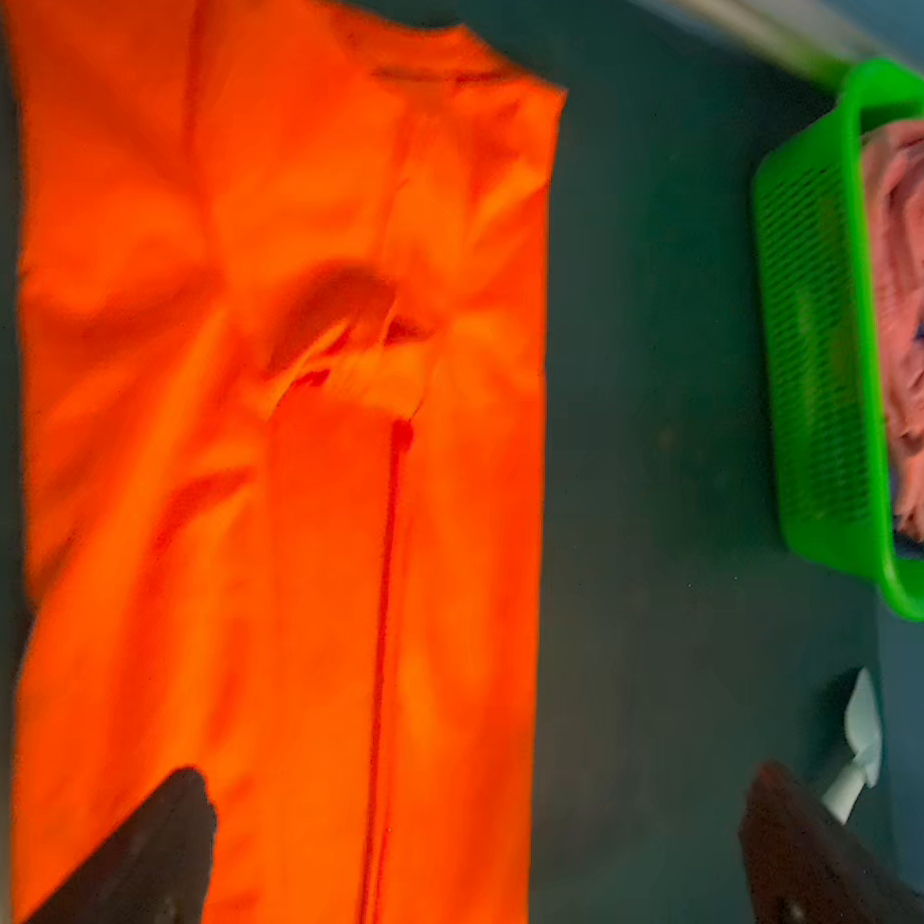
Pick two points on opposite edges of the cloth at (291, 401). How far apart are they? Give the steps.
Actual size ~ 25.2 cm
Edge pixels: (24, 401), (543, 401)
Size in pixels = 543 - 24 = 519 px
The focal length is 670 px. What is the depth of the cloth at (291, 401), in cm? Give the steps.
Distance = focal length * actual size / size in pixels = 670 * 25.2 / 519 = 32.5 cm
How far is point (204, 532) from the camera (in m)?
0.284
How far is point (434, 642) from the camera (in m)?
0.343
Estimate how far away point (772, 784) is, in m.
0.085
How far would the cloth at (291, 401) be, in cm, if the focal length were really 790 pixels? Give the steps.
Distance = focal length * actual size / size in pixels = 790 * 25.2 / 519 = 38.4 cm
